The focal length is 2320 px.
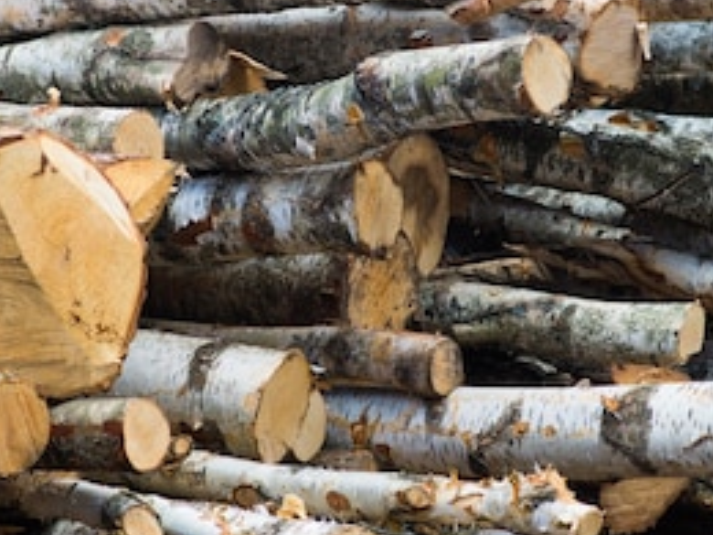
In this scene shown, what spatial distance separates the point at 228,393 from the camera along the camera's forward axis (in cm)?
549

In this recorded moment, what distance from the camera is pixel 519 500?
5.11 meters

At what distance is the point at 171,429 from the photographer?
17.7 ft

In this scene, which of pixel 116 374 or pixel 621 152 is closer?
pixel 116 374

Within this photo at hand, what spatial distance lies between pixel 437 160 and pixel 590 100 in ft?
1.81

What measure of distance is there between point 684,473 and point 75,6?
2.08 meters

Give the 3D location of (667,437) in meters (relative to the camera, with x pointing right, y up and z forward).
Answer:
(0.74, -0.40, 5.55)

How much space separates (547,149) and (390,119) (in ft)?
2.64

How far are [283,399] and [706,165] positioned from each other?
1.47m

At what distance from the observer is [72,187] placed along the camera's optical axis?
5.01m

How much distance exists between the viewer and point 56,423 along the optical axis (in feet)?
16.5

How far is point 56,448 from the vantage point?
500 cm

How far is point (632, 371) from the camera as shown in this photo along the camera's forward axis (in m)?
6.06

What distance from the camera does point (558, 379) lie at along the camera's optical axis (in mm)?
6353

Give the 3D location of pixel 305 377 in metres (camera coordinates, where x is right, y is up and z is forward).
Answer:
(-0.12, -0.26, 5.59)

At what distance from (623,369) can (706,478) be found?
0.37 m

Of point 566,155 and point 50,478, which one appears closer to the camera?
point 50,478

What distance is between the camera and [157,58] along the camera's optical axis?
6097mm

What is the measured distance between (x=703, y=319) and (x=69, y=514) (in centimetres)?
205

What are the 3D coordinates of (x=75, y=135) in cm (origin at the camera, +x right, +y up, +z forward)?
(-70, 33, 579)

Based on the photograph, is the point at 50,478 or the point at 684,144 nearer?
the point at 50,478
